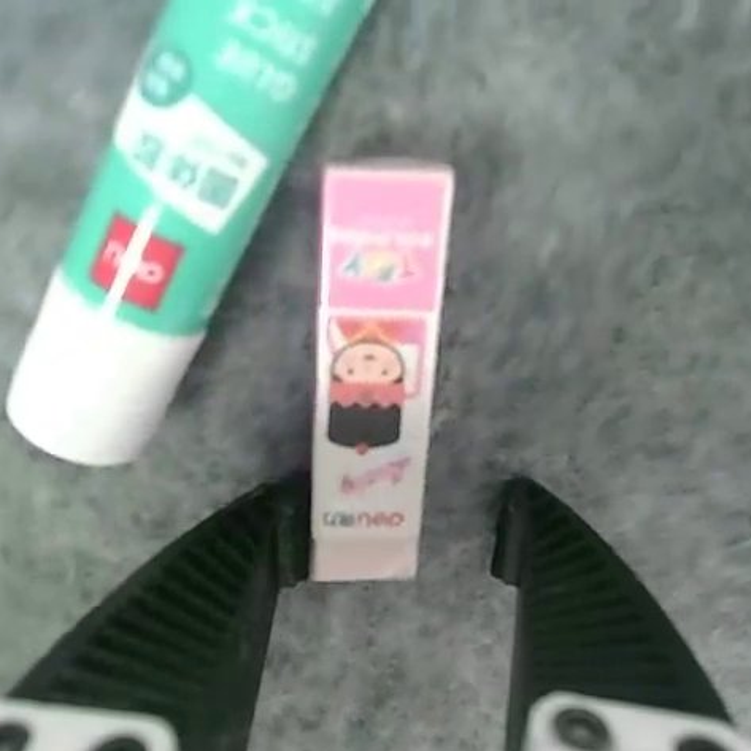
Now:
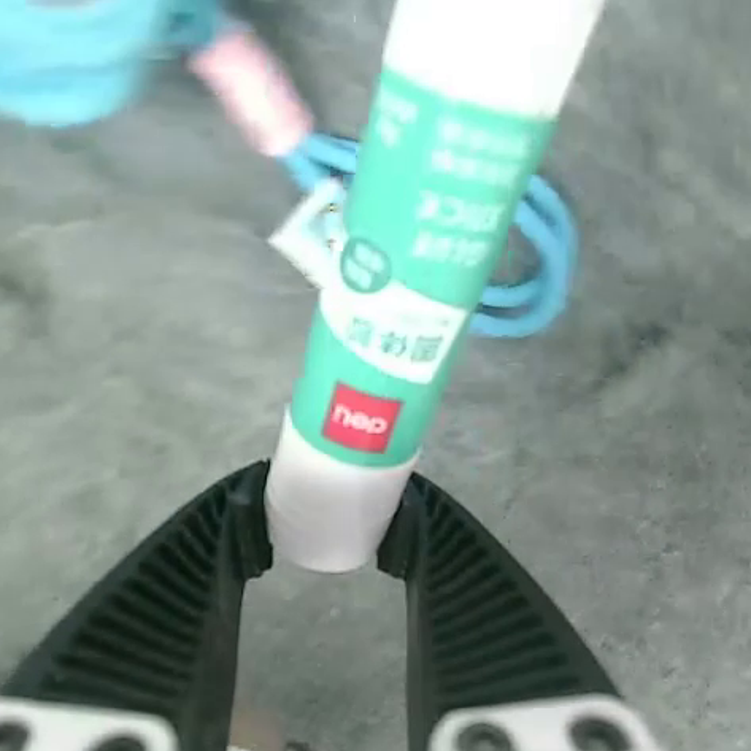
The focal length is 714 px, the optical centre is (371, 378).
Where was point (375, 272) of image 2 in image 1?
moved
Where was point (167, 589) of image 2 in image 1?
on the gripper
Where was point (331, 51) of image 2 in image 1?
out of view
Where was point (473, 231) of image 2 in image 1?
moved
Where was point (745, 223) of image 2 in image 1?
out of view
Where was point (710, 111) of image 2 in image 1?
out of view
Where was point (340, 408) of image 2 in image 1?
moved
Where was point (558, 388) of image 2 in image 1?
hidden
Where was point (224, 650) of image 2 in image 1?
on the gripper
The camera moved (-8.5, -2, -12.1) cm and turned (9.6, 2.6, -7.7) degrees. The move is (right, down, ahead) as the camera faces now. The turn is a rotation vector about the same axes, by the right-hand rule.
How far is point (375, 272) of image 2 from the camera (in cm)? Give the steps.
Match in image 1: it moved, so can't triangulate
Depth ≈ 9.2 cm
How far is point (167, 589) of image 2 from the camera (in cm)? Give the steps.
Match in image 1: it moves with the camera, so can't triangulate
Depth ≈ 9.7 cm
